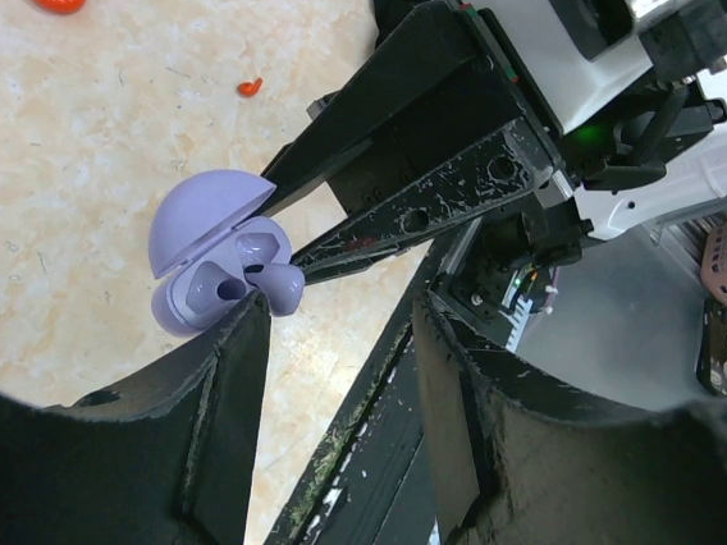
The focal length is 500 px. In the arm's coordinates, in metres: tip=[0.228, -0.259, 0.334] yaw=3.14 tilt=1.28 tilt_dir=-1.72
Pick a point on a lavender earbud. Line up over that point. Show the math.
Lavender earbud: at (279, 282)
Going straight down, the gripper lands at: (182, 385)
Offset right in the image ≈ -0.018 m (as if seen from straight overhead; perspective puts the point's pixel right of the landing spot)
Offset up in the image ≈ 0.007 m
Image right, in the arm's axes = (cos(yaw), sin(yaw)) = (cos(3.14), sin(3.14)) = (-1.000, 0.002)
Image up, in the arm's axes = (-sin(yaw), cos(yaw)) = (-0.002, -1.000)
Move = offset right × image right + offset up × image up = -0.018 × (-1.000, 0.002) + 0.007 × (-0.002, -1.000) = (0.018, -0.007) m
New position = tip + move = (0.228, -0.259) + (0.018, -0.007) = (0.246, -0.266) m
Distance to move = √(0.018² + (-0.007)²) = 0.019 m
Already lined up (within 0.02 m)? 0.019 < 0.02, so yes
